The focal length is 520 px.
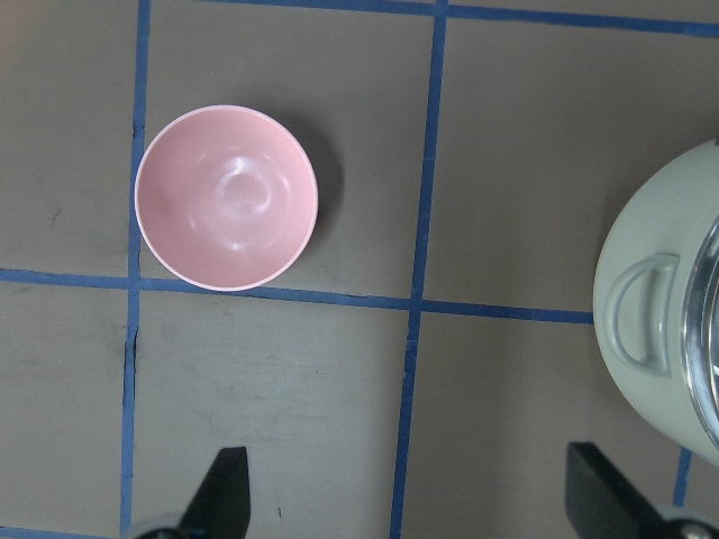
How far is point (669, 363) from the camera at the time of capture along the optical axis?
30.4 cm

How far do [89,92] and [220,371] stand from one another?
25.7 cm

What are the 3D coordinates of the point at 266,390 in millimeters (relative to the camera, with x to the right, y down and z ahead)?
(-84, 105, 448)

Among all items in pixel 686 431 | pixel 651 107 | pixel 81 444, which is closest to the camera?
pixel 686 431

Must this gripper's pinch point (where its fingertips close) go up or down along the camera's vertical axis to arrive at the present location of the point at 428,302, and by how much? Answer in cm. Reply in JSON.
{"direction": "up", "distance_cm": 3.0}

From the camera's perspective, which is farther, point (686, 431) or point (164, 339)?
point (164, 339)

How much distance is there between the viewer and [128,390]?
452 mm

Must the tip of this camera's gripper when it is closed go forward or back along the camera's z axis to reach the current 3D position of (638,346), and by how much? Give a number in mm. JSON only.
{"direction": "forward", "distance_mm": 166}

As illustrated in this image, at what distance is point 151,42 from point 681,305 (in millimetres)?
430

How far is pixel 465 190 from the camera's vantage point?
42.7cm

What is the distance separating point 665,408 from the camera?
32.7 cm

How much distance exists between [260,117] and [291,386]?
22.3 cm

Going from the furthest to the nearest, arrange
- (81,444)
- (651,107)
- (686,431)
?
(81,444) > (651,107) > (686,431)

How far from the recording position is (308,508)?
45.6cm

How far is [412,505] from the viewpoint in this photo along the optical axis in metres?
0.45

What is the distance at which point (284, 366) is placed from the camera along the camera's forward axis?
1.461 feet

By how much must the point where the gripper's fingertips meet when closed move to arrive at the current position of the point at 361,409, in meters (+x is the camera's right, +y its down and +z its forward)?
(-0.015, 0.062, 0.286)

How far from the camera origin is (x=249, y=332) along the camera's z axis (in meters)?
0.44

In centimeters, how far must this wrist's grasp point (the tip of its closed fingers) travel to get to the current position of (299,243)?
24.8

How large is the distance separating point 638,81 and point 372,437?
0.36 m

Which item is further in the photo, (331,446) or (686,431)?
(331,446)

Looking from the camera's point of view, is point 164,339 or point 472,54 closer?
point 472,54

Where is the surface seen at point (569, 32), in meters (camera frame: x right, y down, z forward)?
(0.163, -0.188, 0.412)

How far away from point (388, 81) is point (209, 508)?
0.37 m

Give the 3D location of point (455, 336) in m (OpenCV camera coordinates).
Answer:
(0.077, 0.057, 0.438)

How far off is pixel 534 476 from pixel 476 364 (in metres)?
0.11

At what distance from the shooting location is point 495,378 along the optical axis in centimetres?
44.0
